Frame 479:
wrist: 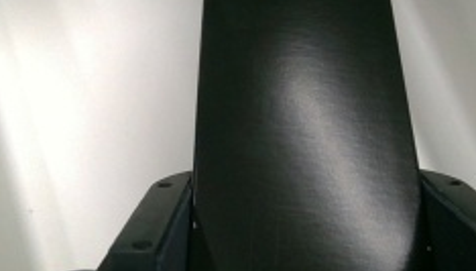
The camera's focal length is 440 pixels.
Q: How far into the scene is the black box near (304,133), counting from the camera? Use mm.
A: 96
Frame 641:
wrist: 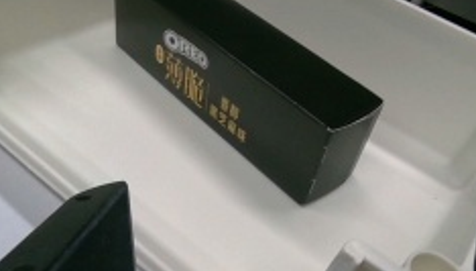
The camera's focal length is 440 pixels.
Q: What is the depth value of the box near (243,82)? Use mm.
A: 239
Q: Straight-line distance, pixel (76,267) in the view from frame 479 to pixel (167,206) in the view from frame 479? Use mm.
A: 94
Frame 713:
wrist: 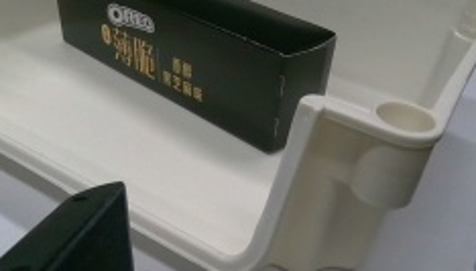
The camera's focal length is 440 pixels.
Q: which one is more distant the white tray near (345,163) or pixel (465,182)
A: pixel (465,182)
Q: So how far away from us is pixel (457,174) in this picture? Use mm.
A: 237
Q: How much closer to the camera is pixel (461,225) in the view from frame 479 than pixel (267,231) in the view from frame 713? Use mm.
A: 54
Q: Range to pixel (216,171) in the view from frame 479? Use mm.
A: 93
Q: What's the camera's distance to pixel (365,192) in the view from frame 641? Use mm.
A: 259
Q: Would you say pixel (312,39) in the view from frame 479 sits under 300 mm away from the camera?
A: Yep.
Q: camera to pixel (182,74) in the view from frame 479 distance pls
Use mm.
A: 187
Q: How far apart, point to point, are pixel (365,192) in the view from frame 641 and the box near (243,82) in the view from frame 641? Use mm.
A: 98
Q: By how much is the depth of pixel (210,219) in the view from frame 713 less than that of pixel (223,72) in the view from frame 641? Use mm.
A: 56
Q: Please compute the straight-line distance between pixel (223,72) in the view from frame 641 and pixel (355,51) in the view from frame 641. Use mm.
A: 109
